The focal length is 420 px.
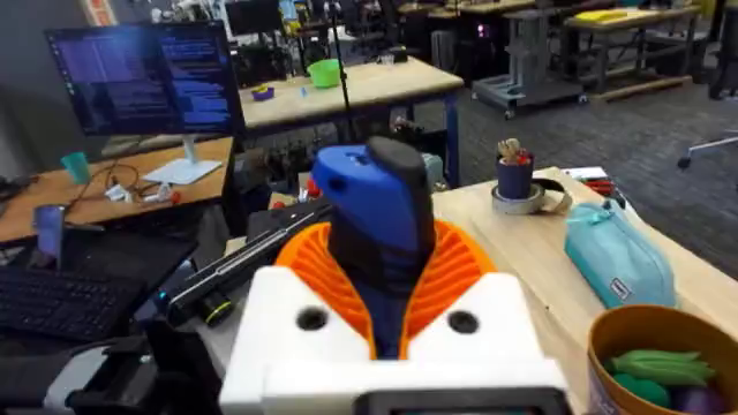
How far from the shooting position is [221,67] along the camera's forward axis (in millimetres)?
1147

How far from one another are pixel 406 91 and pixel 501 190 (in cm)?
98.4

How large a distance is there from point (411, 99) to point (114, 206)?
112.9 cm

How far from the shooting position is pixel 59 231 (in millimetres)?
872

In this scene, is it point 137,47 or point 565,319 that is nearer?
point 565,319

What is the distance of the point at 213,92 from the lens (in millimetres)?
1179

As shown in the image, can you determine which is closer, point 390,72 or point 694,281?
point 694,281

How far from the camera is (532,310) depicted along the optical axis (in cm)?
61.0

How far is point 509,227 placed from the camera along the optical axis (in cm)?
79.8

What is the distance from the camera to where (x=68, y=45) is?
1162 millimetres

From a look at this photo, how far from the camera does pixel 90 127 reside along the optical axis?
1.264 m

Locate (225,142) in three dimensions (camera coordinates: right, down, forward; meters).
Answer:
(-0.524, -0.209, 1.487)

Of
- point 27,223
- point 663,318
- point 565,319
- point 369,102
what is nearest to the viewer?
point 663,318

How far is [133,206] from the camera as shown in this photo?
3.654 ft

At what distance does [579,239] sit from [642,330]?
8.07 inches

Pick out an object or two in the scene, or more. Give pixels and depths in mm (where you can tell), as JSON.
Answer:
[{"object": "yellow-brown bucket", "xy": [610, 345], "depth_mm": 477}, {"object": "green vegetable", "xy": [662, 369], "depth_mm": 439}, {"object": "blue screwdriver", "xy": [375, 208]}, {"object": "teal pouch", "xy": [618, 254], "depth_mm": 585}]

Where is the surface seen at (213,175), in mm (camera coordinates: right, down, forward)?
(-471, -76, 1242)

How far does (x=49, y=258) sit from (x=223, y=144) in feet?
2.249
